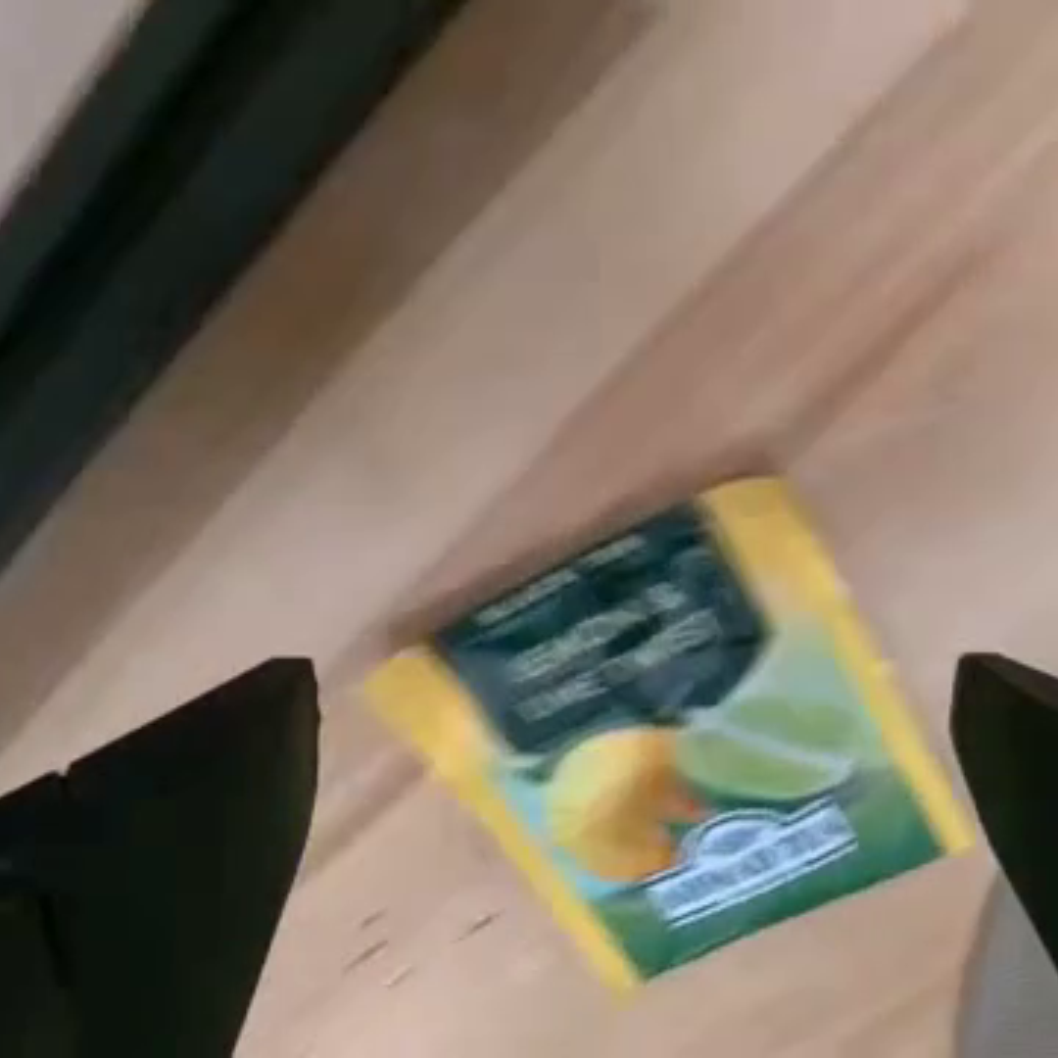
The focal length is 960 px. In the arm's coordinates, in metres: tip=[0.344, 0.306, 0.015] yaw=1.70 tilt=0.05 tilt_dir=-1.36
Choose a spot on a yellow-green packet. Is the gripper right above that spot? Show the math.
Yellow-green packet: at (653, 715)
Going straight down, the gripper lands at: (641, 614)
Gap right in the image ≈ 0.003 m
Gap up in the image ≈ -0.018 m
Image right, in the arm's axes = (cos(yaw), sin(yaw)) = (cos(1.70), sin(1.70)) = (-0.129, 0.992)
Image up, in the arm's axes = (-sin(yaw), cos(yaw)) = (-0.992, -0.129)
Move = gap right × image right + gap up × image up = 0.003 × (-0.129, 0.992) + (-0.018) × (-0.992, -0.129) = (0.017, 0.005) m
Goal = tip + move = (0.344, 0.306) + (0.017, 0.005) = (0.361, 0.311) m
Length of the move = √(0.017² + 0.005²) = 0.018 m
Lined up (within 0.02 m)? 0.018 < 0.02, so yes
